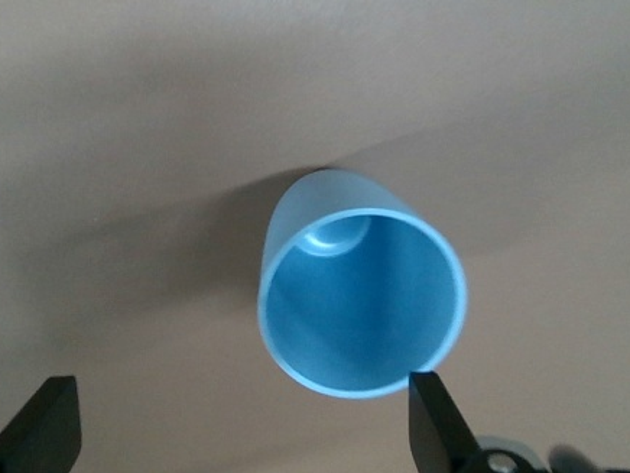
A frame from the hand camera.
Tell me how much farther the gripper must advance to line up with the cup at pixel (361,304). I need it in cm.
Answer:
About 10.6 centimetres along the axis.
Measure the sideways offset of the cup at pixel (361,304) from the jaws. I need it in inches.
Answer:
Best guess: 2.0 inches right.
